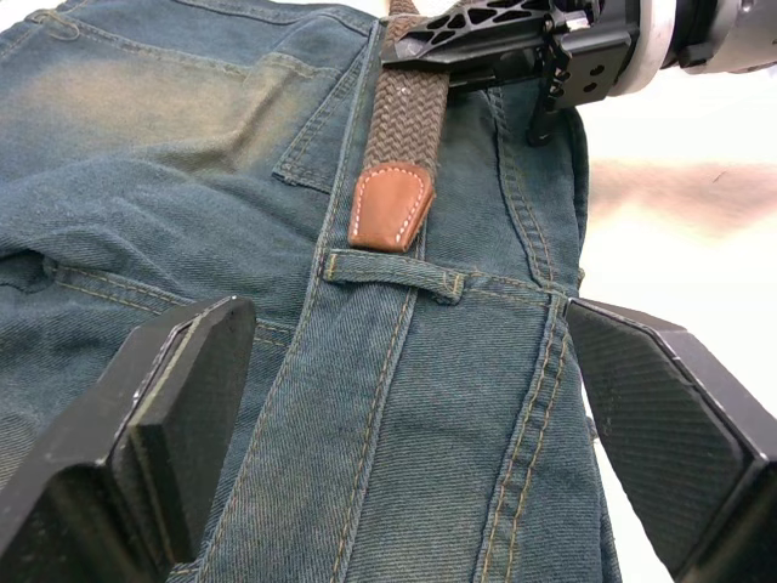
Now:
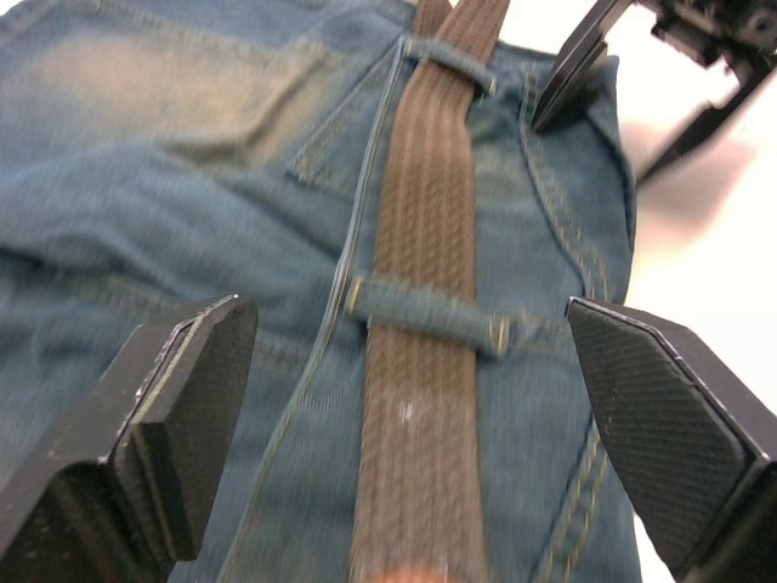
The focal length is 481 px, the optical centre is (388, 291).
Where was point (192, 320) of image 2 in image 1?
on the gripper
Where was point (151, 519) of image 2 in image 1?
on the gripper
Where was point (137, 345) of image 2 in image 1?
on the gripper
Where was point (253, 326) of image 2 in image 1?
on the gripper
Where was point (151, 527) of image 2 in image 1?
on the gripper
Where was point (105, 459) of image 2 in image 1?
on the gripper
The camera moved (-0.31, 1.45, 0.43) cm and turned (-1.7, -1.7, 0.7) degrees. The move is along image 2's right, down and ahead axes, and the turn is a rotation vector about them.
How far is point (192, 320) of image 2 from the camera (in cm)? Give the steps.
Same point in image 1: it moves with the camera, so can't triangulate
Depth by eye ≈ 7.6 cm
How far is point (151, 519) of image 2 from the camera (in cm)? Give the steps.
Same point in image 1: it moves with the camera, so can't triangulate
Depth by eye ≈ 6.1 cm
